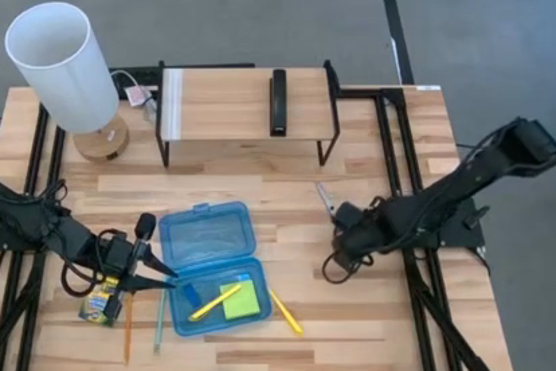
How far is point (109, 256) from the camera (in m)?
0.67
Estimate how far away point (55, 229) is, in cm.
66.4
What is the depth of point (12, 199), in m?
0.72
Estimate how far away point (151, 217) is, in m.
0.76
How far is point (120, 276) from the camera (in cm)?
72.4
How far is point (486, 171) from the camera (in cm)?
68.9
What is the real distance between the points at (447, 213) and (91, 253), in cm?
70.0
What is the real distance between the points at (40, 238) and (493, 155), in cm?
76.0
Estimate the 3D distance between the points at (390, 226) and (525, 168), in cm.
22.9
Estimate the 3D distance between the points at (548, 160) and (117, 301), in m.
0.73
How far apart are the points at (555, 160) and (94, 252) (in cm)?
76.6
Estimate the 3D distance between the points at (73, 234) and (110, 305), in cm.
13.2
